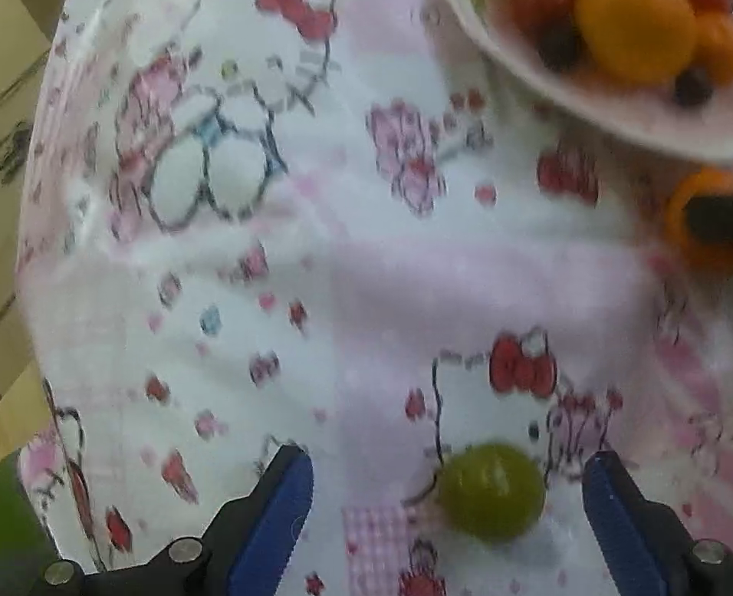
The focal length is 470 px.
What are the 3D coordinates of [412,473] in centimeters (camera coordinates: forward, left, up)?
(13.6, -1.3, -5.3)

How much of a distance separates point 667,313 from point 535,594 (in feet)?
0.384

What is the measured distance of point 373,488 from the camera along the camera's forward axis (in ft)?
0.441

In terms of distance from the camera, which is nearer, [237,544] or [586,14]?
[237,544]

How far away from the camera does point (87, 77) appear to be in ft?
0.697

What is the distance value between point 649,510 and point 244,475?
109 mm

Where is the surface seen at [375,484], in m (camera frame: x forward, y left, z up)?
(0.135, -0.001, -0.056)

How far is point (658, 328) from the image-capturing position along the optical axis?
0.156m

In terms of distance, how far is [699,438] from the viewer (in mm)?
135

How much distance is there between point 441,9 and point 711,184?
14.5cm

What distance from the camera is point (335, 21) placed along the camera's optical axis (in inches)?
7.39

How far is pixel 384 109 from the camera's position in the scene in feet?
0.582

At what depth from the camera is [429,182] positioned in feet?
0.557

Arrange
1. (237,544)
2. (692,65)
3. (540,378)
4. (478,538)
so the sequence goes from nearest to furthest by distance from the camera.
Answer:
1. (237,544)
2. (478,538)
3. (540,378)
4. (692,65)

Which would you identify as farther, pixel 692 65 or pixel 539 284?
pixel 692 65

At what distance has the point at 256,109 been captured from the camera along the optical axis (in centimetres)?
16.6

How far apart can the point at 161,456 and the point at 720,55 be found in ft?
1.000

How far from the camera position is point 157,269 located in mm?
148

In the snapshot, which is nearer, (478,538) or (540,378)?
(478,538)

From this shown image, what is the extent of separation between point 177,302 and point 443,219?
94 mm

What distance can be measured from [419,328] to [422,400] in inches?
0.89

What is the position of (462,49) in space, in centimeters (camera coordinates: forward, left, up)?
(18.8, -3.9, 11.2)

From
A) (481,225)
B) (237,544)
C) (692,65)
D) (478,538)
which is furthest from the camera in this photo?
(692,65)
